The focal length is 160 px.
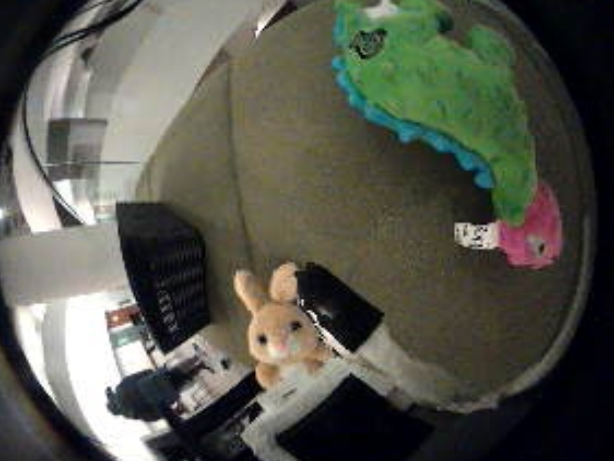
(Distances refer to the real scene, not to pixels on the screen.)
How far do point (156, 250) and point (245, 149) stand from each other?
209 millimetres

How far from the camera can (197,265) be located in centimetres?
27.3

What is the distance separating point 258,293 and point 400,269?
15.9cm

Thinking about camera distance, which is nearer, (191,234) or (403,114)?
(403,114)

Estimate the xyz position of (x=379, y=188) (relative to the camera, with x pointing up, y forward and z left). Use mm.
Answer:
(40, 151, -71)

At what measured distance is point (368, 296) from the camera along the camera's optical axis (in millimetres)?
172

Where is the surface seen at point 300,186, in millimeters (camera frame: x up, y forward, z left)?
(51, 188, 7)

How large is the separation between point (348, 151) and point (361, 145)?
0.01 m

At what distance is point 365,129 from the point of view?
0.474 feet

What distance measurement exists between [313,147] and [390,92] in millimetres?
107

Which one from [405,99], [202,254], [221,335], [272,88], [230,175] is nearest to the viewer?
[405,99]

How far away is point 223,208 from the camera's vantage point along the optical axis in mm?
256

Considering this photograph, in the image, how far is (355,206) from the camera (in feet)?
0.54

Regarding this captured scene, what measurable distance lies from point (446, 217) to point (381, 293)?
10.2 cm

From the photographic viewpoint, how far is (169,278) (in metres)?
0.22

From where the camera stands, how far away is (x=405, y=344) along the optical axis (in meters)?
0.16

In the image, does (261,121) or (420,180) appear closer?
(420,180)

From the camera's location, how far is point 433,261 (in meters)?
0.14

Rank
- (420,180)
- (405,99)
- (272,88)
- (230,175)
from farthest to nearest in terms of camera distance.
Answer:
(230,175)
(272,88)
(420,180)
(405,99)

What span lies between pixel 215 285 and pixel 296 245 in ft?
0.74

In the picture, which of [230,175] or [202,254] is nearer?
[230,175]

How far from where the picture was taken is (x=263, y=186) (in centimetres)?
21.2

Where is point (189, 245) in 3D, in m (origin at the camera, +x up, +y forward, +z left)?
(-0.030, 0.250, 0.208)
